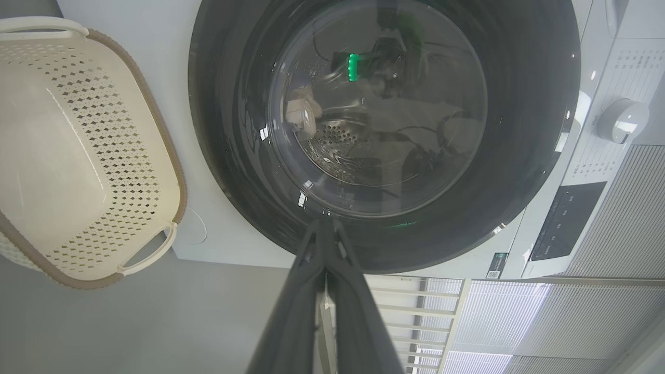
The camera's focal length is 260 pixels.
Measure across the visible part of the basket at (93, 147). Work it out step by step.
Actual size ≈ 30.8 cm
Edges: (93, 30), (93, 288)
Size in the image = 288 - 30 = 258 px
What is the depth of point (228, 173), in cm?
36.8
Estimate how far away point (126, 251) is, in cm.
35.7
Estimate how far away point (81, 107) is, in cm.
36.9
